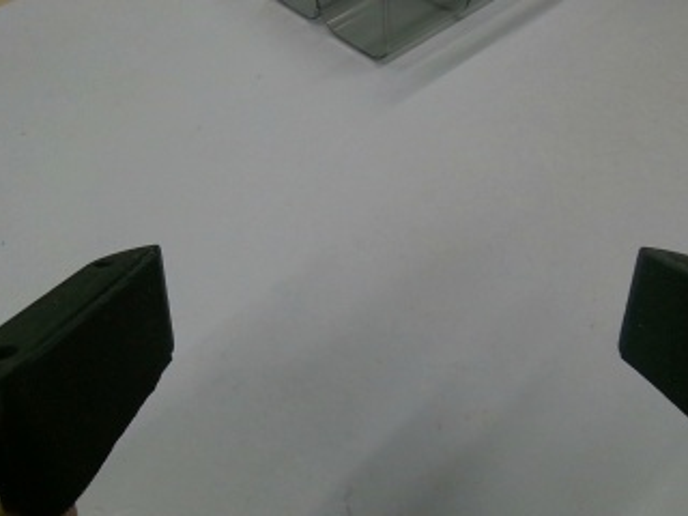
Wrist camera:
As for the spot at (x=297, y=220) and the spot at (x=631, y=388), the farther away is the spot at (x=297, y=220).
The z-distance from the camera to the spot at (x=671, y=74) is 22.0 cm.
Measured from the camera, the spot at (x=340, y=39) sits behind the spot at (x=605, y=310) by 11.0 cm.
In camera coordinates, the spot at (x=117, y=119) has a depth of 25.3 cm.
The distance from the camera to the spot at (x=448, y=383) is 15.3 cm.
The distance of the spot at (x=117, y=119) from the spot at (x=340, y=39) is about 13.1 cm.
